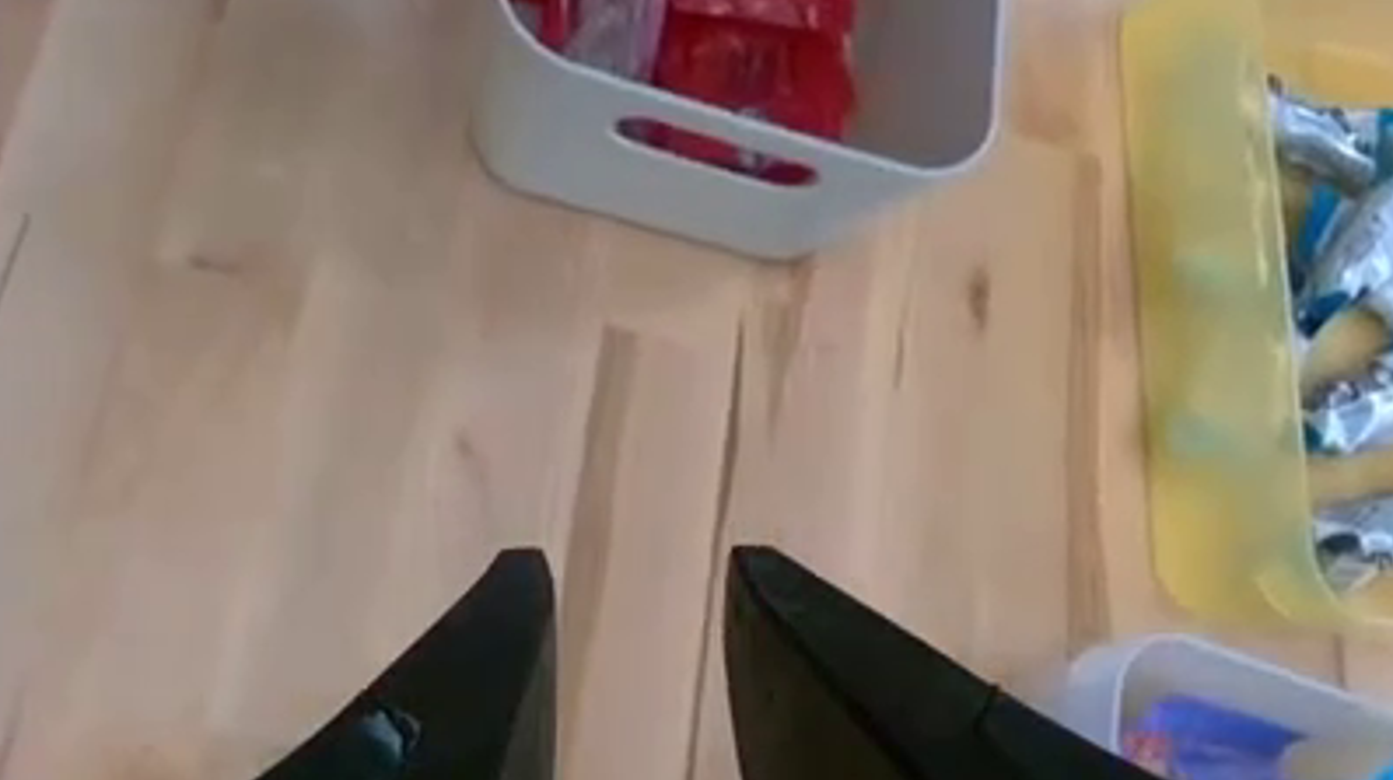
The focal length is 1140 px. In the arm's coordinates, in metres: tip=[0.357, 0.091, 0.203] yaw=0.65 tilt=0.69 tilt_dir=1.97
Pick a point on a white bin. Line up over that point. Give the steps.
White bin: pixel (558, 106)
Where the gripper would land: (440, 713)
Gap right in the picture ≈ 0.019 m
Gap up in the picture ≈ 0.149 m
Picture right, in the arm's axes = (cos(yaw), sin(yaw)) = (cos(0.65), sin(0.65)) = (0.796, 0.605)
Picture up, in the arm's axes = (-sin(yaw), cos(yaw)) = (-0.605, 0.796)
Move = gap right × picture right + gap up × picture up = 0.019 × (0.796, 0.605) + 0.149 × (-0.605, 0.796) = (-0.075, 0.130) m
Target = tip + move = (0.357, 0.091) + (-0.075, 0.130) = (0.282, 0.221) m
Length of the move = √((-0.075)² + 0.130²) = 0.150 m
Lined up already (within 0.02 m)? 0.150 ≥ 0.02, so no
